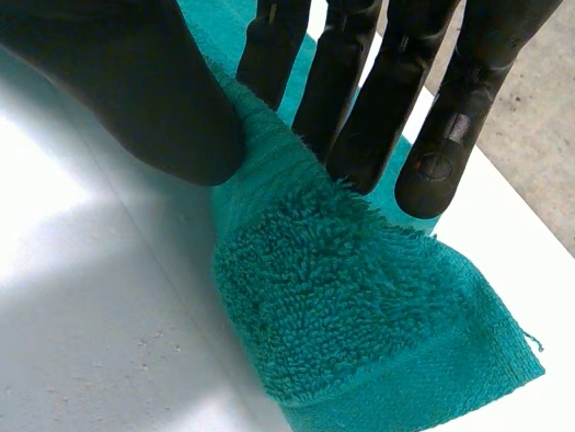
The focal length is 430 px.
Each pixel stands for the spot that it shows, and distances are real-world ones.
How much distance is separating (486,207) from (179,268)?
0.434 m

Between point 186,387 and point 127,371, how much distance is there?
2.0 centimetres

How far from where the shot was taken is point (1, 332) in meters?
0.125

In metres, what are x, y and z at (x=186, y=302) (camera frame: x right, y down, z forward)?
(-0.037, 0.032, 0.160)

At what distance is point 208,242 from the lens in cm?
17.8

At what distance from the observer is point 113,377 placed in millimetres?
135

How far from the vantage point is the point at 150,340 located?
0.146 meters

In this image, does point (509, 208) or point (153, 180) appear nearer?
point (153, 180)

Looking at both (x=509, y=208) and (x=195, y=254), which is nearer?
(x=195, y=254)

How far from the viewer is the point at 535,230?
536 mm

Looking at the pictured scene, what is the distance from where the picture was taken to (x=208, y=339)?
157 mm

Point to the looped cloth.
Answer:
(349, 318)

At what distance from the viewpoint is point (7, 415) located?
11.7cm

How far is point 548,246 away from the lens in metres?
0.531

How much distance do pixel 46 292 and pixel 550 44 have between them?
1.989 ft

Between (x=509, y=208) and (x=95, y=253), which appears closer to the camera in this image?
(x=95, y=253)

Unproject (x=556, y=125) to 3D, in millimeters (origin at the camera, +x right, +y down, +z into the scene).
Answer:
(343, -115, 539)
